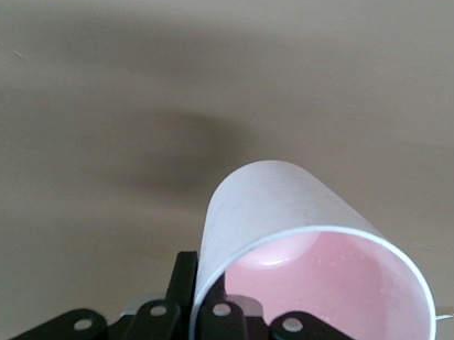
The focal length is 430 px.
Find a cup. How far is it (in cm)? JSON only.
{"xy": [293, 249], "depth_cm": 21.2}
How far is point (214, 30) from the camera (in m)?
0.30
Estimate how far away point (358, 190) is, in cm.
36.0
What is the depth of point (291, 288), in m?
0.20
